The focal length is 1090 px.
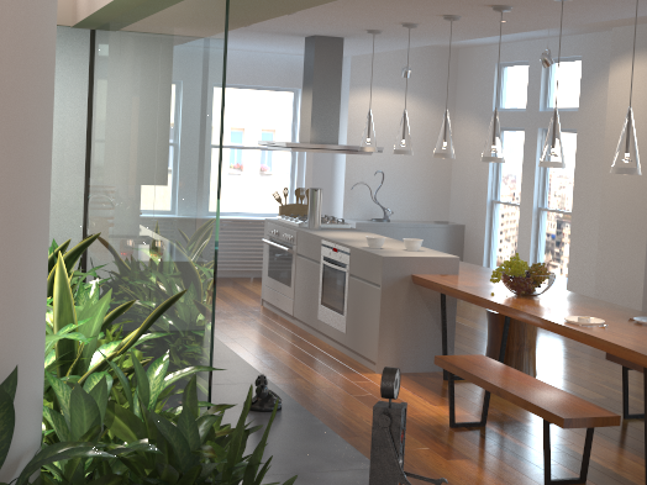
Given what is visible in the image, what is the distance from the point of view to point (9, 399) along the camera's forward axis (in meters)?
2.86

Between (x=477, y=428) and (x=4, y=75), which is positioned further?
(x=477, y=428)

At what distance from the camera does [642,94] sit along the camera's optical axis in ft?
29.3

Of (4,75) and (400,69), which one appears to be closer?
(4,75)

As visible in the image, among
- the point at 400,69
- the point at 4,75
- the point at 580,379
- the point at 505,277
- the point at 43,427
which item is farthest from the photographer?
the point at 400,69

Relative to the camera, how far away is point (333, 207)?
1241 centimetres

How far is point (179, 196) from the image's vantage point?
4.57 metres

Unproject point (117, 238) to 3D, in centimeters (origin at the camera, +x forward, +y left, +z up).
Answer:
(608, 113, 2)

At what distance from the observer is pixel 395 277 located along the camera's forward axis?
7.69 metres

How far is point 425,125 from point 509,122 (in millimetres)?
1332

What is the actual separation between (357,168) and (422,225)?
96cm

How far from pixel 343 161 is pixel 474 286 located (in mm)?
5101

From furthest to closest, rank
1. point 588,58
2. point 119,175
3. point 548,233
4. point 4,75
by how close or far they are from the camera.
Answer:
point 548,233
point 588,58
point 119,175
point 4,75

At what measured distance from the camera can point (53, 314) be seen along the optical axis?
413 centimetres

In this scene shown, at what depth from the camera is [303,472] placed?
166 inches

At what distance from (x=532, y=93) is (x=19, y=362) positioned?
850 cm

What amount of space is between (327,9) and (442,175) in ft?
17.0

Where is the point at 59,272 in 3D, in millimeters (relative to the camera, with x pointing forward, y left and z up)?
(4186, 999, -111)

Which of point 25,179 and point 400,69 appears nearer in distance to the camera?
point 25,179

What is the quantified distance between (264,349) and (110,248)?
7.61 ft

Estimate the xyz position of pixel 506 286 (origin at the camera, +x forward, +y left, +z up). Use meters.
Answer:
(6.92, -1.16, -0.28)

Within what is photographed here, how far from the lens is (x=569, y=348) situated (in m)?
9.03

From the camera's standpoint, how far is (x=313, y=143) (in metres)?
9.54
